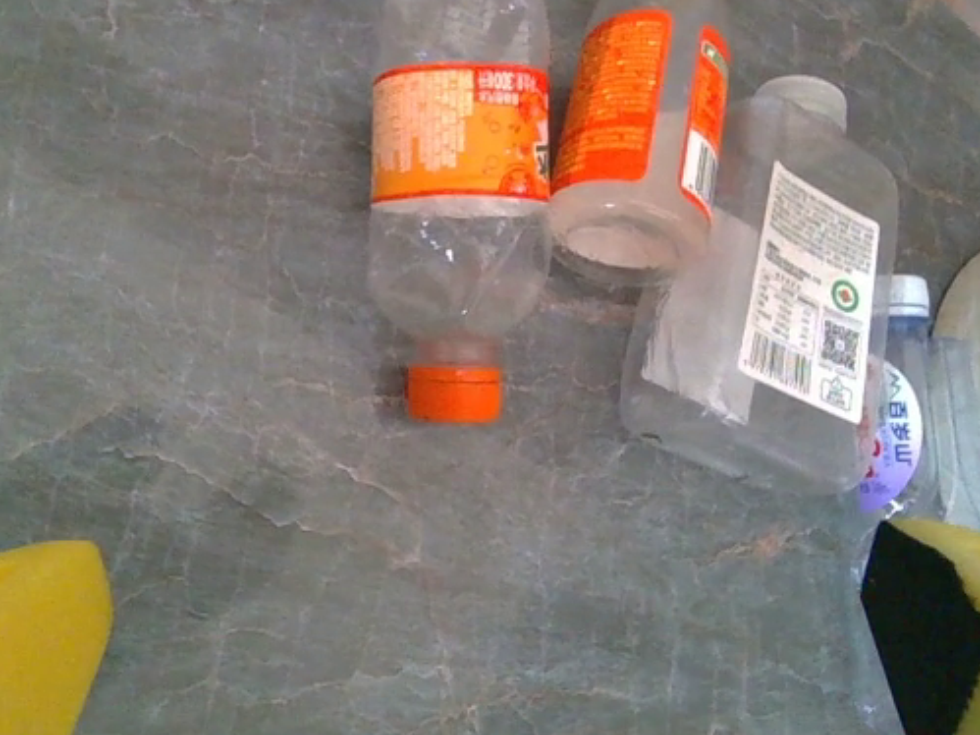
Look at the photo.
### Versus the white label at 804,346, is the orange label at 458,126 further right or further left in the image?
left

### The white label at 804,346 remains still. In the picture, must the orange label at 458,126 travel down or up to get to it?
down

